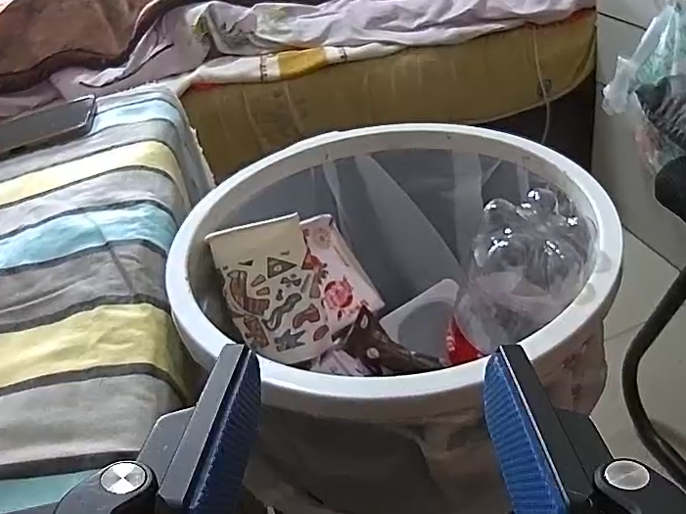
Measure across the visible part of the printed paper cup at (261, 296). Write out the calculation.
Real span ≈ 5.0 cm
Edges: (227, 306), (315, 282)
Apparent span = √((315 - 227)² + (306 - 282)²) = 91 px
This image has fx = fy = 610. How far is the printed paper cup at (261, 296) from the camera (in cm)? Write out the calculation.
Depth = focal length × real span / apparent span = 610 × 5.0 / 91 = 33.5 cm
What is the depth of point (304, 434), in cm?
25.1
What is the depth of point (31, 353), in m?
0.260
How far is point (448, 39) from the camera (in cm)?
99.3
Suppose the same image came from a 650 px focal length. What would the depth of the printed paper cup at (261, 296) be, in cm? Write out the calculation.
Depth = focal length × real span / apparent span = 650 × 5.0 / 91 = 35.7 cm
